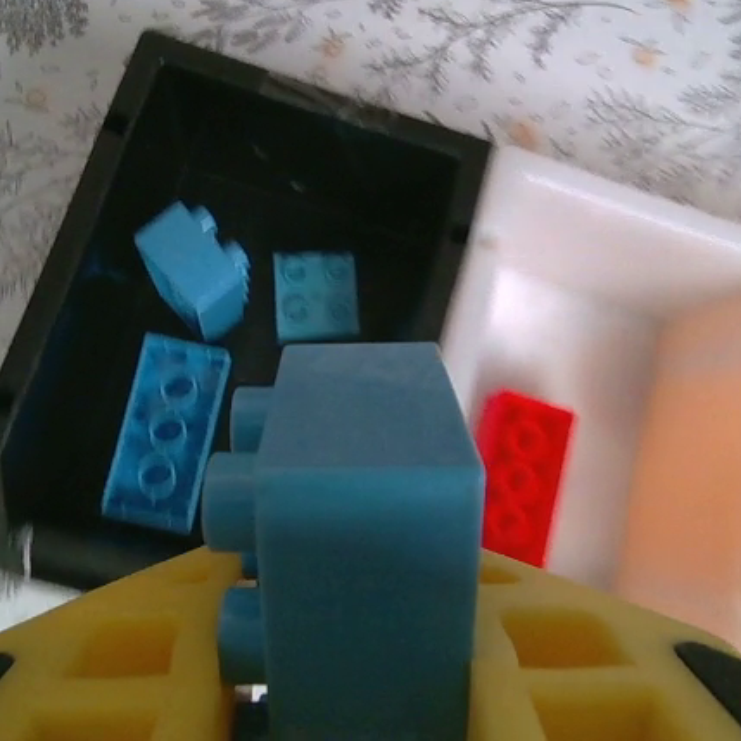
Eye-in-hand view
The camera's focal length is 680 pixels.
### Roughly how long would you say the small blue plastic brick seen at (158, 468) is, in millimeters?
65 millimeters

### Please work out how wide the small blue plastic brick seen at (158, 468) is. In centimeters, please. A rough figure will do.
3 centimeters

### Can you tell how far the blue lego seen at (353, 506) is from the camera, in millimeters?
59 millimeters

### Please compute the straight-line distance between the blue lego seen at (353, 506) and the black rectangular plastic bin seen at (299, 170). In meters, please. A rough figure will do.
0.21 meters

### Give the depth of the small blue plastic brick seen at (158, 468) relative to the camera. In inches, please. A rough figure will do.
9 inches

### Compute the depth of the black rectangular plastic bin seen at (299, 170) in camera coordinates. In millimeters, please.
256 millimeters

